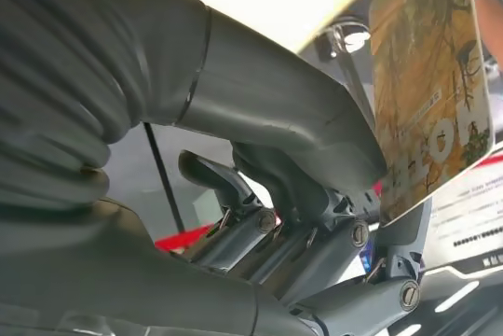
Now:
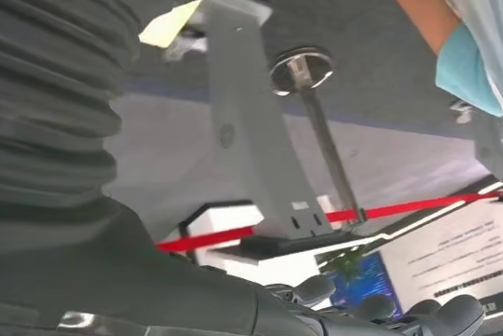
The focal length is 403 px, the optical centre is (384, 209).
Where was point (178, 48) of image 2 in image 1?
hidden
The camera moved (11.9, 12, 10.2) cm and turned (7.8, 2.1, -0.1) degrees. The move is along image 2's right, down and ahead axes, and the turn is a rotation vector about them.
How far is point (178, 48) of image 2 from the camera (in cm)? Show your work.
Match in image 1: hidden, so can't triangulate
Depth by eye: about 165.5 cm
